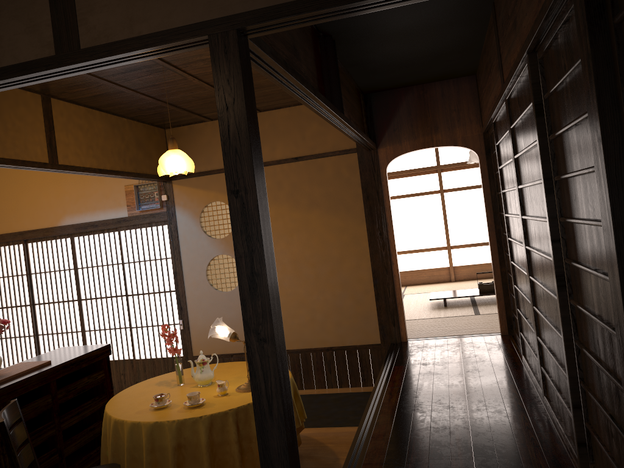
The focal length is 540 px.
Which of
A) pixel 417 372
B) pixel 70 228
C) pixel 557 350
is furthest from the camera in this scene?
pixel 70 228

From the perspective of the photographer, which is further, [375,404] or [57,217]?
[57,217]

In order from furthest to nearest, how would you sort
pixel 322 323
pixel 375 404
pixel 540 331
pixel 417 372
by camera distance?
pixel 322 323, pixel 417 372, pixel 375 404, pixel 540 331

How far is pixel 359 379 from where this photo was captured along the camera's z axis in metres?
5.67

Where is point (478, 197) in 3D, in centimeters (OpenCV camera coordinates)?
(414, -53, 1348)

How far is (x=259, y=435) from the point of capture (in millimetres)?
1807

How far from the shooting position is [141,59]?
1.98m

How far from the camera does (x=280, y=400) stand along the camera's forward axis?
1788 mm

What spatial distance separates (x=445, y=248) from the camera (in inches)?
376

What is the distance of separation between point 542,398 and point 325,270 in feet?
8.75

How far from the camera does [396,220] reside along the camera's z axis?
13801mm

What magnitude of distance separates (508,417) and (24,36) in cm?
324

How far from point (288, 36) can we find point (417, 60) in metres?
2.00

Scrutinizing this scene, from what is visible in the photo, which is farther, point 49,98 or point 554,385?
point 49,98

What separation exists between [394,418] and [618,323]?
7.16 feet

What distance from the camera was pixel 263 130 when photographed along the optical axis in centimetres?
587

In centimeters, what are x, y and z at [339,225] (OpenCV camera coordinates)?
(29, 8, 569)

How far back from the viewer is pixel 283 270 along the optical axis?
5.84m

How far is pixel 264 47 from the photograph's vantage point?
6.83 ft

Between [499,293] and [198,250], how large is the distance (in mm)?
3243

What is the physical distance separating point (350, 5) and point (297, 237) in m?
4.19

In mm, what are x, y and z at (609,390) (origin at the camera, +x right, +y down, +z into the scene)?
(1149, 664, 2085)

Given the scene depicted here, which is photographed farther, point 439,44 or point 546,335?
point 439,44
